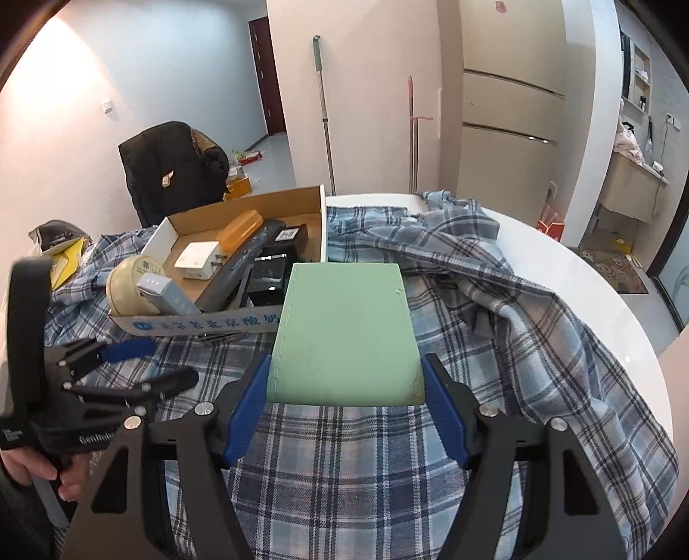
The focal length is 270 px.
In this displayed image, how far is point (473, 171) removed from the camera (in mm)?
1031

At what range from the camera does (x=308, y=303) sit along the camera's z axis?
0.14 meters

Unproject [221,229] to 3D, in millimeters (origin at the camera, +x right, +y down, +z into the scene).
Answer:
(-171, -82, 339)

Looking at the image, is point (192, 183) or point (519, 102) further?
point (192, 183)

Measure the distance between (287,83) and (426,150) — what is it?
93.5 centimetres

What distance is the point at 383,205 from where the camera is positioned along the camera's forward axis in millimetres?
359

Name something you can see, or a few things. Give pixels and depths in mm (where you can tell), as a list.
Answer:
- flat green case [345,331]: 130 mm
- round white table [603,293]
- black jacket [173,168]: 1116 mm
- box [203,325]: 211 mm

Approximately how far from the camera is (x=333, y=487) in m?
0.13

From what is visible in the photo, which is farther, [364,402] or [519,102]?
[519,102]

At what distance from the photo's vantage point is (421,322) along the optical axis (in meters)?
0.22

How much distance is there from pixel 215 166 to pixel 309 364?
1.47 metres

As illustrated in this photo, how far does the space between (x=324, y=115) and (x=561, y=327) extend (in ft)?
5.18

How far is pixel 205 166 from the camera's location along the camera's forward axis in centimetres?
120.4

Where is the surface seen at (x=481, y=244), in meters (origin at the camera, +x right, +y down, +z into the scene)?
(0.129, -0.040, 0.221)

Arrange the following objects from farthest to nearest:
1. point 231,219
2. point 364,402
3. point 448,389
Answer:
point 231,219, point 364,402, point 448,389

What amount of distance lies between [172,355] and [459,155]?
1251mm

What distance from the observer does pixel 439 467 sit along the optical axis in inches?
5.33

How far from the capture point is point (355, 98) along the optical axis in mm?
1230
